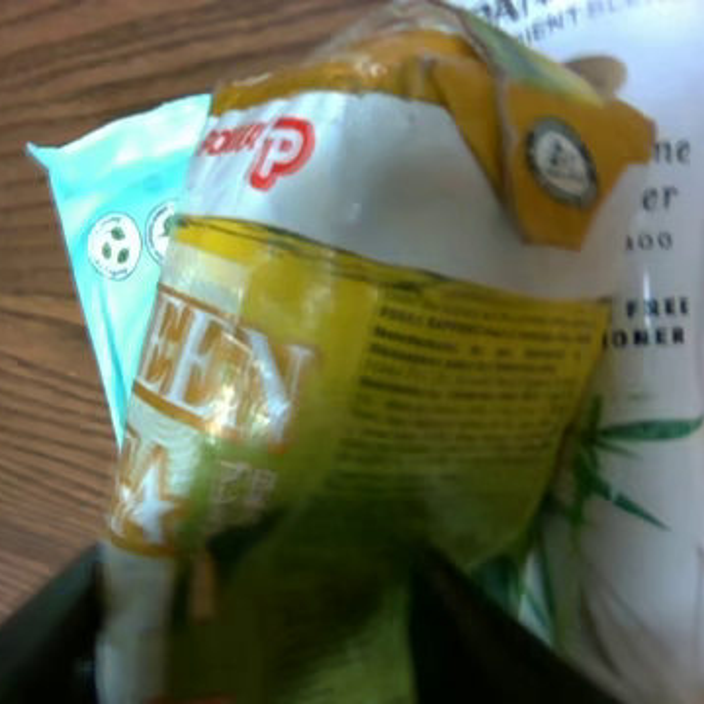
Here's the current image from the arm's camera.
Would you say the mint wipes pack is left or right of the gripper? left
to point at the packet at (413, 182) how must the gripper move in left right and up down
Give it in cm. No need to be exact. right by 2 centimetres and up by 6 centimetres
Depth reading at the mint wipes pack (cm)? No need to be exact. 15 centimetres
